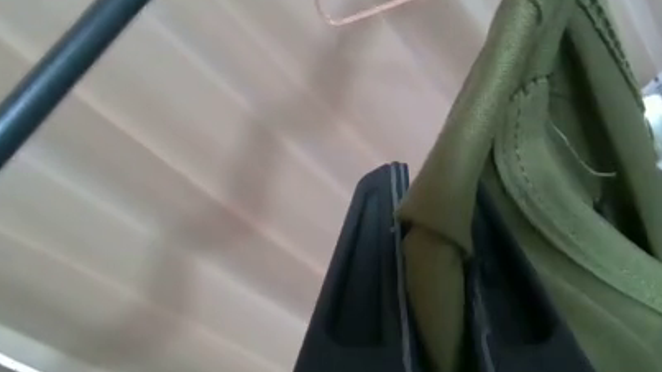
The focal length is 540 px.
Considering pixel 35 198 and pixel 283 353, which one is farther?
pixel 283 353

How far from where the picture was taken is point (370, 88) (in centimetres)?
74.8

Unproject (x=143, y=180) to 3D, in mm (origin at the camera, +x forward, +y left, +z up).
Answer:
(595, 201, 6)

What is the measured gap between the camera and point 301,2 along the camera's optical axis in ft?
2.186

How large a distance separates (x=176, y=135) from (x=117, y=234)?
0.405 feet

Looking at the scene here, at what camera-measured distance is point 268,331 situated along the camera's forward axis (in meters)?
0.705

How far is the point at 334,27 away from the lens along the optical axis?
70.0cm

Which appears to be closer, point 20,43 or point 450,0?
point 20,43

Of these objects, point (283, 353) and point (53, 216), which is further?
point (283, 353)

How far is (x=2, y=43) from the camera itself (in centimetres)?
51.3

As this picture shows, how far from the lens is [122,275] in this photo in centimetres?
60.0

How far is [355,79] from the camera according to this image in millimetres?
732

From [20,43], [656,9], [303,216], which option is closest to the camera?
[20,43]

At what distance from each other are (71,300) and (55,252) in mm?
56

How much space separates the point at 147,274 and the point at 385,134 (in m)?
0.372

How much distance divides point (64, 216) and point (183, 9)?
251 mm

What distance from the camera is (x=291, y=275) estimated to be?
714mm

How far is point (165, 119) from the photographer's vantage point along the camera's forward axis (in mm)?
598

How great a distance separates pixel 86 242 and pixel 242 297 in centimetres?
19.2

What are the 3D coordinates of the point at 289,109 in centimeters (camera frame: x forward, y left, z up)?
(68.7, 5.0, 9.7)

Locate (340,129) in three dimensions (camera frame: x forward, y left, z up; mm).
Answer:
(734, -15, 78)

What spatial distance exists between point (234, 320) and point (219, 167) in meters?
0.194

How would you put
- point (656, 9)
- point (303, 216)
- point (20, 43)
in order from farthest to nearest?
point (656, 9)
point (303, 216)
point (20, 43)
